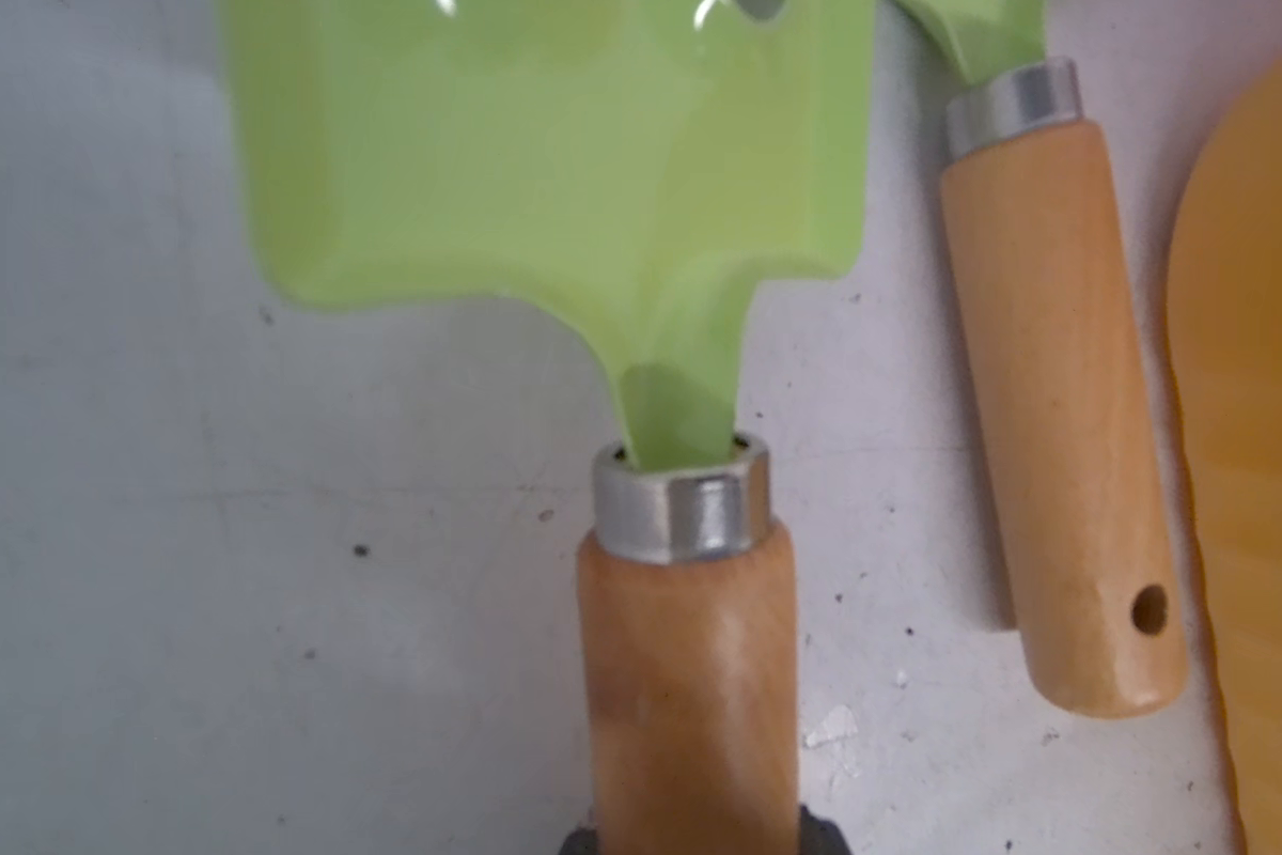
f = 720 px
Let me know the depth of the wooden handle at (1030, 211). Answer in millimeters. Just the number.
97
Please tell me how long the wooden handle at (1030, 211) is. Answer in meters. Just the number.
0.079
